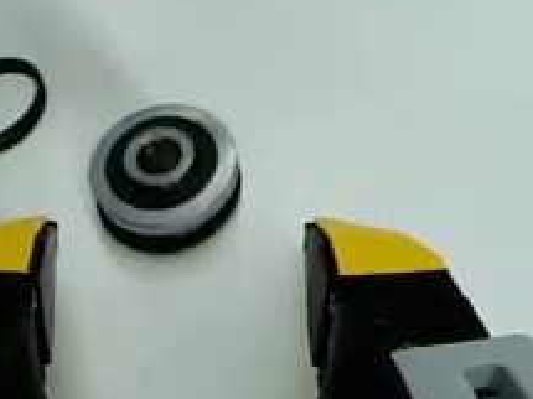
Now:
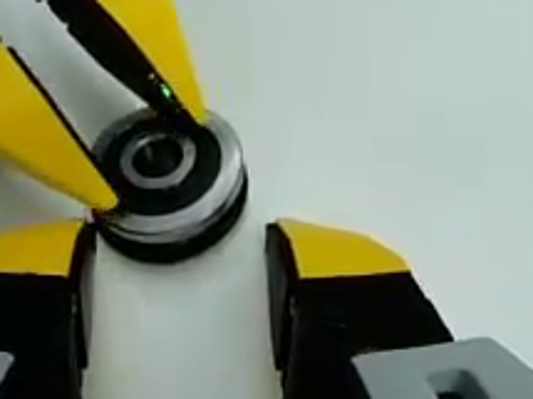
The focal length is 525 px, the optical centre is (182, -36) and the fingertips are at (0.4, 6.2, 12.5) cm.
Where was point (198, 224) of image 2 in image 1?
[196, 217]
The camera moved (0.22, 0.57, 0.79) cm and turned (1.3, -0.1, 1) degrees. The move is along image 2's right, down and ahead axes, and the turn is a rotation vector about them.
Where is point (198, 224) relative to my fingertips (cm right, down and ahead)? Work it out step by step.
In image 1: (196, 217)
Lens distortion: too large to triangulate
Estimated depth ≈ 11.5 cm
Right of the camera ≈ 0.4 cm
Down from the camera ≈ 6.2 cm
From the fingertips = (right, down, depth) - fingertips = (0.4, 6.2, 11.5) - (0.4, 6.2, 12.5) = (0.0, 0.0, -1.0) cm
Is that point where the fingertips would close? yes
